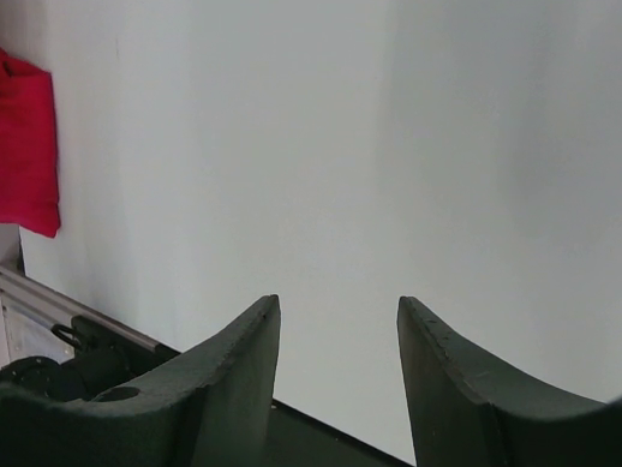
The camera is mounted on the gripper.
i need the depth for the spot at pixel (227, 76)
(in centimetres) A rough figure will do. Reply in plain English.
Seen from the camera, the spot at pixel (227, 76) lies at a depth of 41 cm.
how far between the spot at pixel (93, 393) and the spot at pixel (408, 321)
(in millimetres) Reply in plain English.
Straight-line distance, the spot at pixel (93, 393) to the spot at pixel (408, 321): 509 mm.
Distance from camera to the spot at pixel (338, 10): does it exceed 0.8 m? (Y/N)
N
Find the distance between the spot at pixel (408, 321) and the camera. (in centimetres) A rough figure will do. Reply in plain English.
From where the picture was taken, the spot at pixel (408, 321) is about 12 cm away.
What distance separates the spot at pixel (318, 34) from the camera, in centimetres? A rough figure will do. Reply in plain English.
In this image, the depth of the spot at pixel (318, 34) is roughly 35 cm.
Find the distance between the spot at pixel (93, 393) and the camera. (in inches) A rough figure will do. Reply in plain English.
The spot at pixel (93, 393) is at a depth of 21 in.
